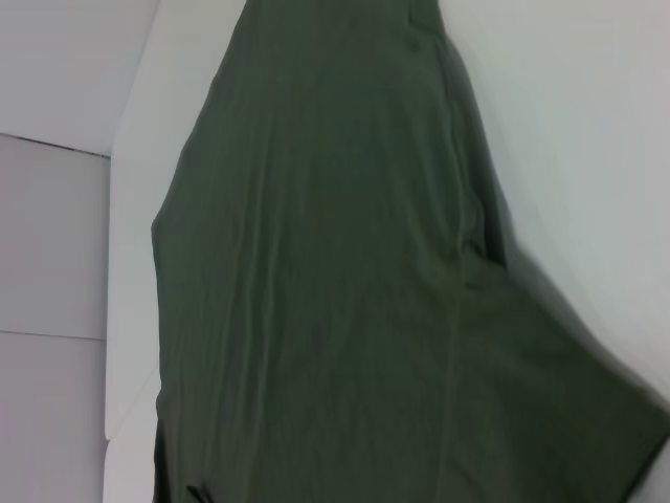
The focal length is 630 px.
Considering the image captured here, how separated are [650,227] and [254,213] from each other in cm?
35.2

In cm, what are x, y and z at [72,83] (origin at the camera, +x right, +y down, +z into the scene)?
(-45.4, -28.8, 108.3)

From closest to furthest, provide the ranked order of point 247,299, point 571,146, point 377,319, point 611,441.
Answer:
point 611,441, point 571,146, point 377,319, point 247,299

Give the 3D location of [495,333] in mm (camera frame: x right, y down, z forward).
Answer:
(61, 32, 250)

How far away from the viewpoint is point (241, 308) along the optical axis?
1.669 feet

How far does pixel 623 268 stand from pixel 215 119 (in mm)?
516

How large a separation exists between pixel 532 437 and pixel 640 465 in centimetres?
4.0

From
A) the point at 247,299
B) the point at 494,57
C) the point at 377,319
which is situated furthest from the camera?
the point at 247,299

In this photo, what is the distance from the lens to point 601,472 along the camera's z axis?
20.5 centimetres

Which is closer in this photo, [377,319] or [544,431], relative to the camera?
[544,431]

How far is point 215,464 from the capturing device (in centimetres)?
50.7

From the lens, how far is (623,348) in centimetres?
21.1

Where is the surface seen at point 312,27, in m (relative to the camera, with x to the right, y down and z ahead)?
(-0.021, -0.165, 0.467)

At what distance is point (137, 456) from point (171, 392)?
0.518 ft

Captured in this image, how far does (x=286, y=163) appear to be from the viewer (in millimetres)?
473

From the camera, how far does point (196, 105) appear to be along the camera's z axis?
2.410ft

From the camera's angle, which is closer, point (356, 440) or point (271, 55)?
point (356, 440)

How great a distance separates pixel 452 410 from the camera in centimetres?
26.8

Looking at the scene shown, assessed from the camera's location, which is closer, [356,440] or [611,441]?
[611,441]

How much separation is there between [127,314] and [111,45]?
0.447 metres

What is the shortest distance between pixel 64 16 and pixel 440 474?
3.162ft

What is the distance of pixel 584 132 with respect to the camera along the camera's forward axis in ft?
0.781

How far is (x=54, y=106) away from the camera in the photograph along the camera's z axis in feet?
3.658
